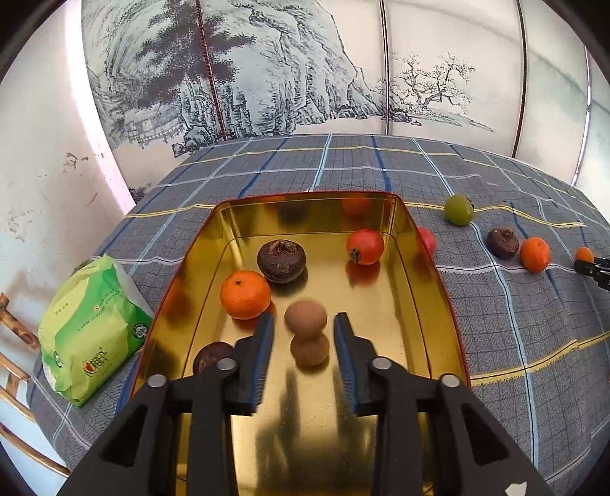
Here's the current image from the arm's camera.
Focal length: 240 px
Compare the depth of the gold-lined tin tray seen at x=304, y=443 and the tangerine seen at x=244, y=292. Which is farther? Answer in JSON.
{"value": "tangerine"}
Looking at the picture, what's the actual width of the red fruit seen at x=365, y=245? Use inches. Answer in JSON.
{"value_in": 1.3}
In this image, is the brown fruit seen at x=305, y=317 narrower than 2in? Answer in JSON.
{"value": true}
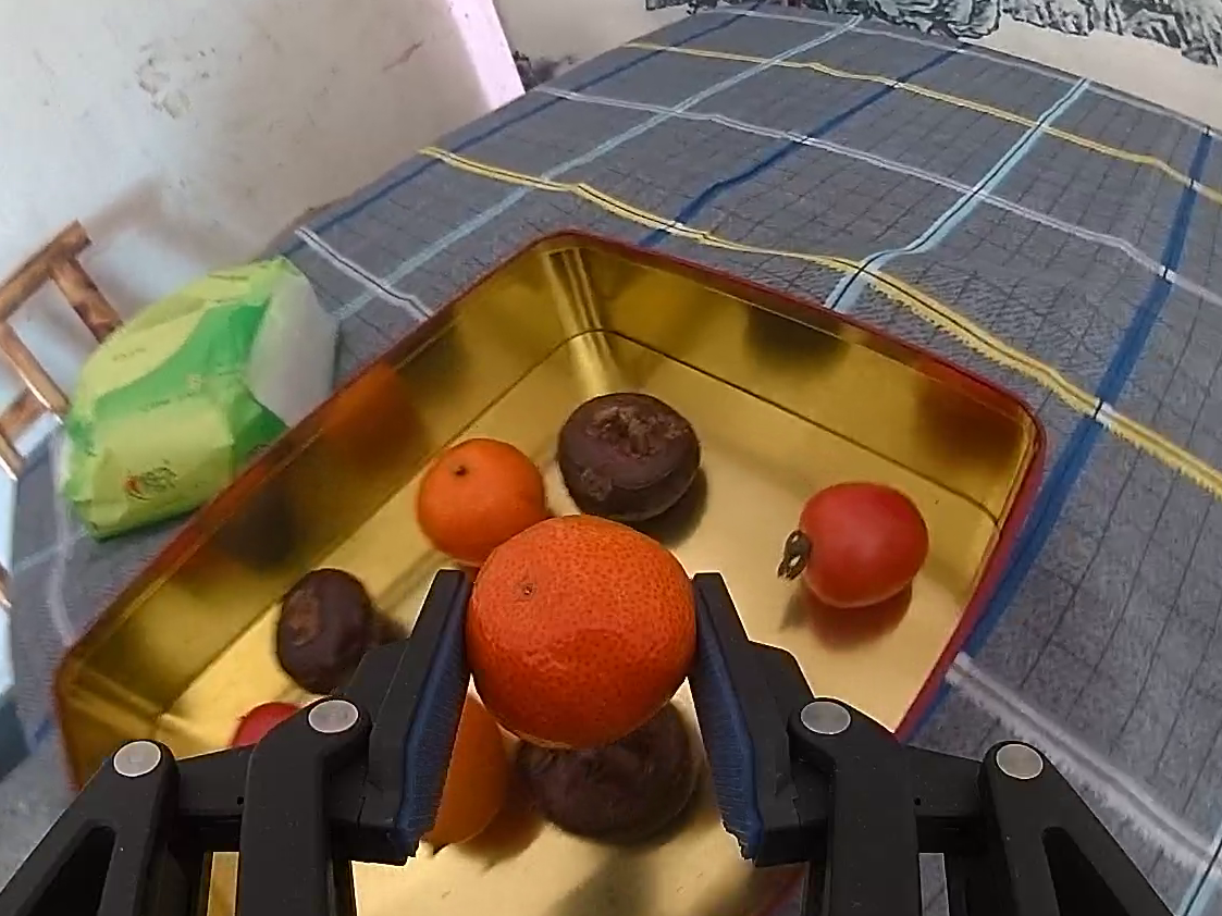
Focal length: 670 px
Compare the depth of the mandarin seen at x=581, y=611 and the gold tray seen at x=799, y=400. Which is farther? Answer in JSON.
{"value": "gold tray"}
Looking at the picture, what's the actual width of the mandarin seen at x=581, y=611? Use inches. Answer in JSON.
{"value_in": 1.4}
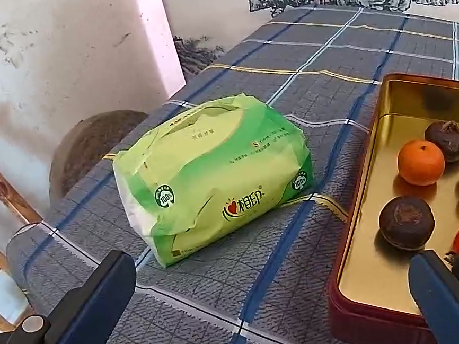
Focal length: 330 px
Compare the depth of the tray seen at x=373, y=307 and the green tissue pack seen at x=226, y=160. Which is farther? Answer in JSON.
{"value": "green tissue pack"}
